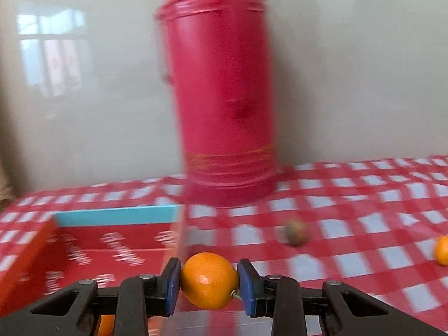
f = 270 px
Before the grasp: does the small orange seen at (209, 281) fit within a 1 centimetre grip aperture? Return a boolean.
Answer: False
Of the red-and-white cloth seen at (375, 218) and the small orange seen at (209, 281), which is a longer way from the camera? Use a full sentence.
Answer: Comparing the red-and-white cloth seen at (375, 218) with the small orange seen at (209, 281), the object at greater depth is the red-and-white cloth.
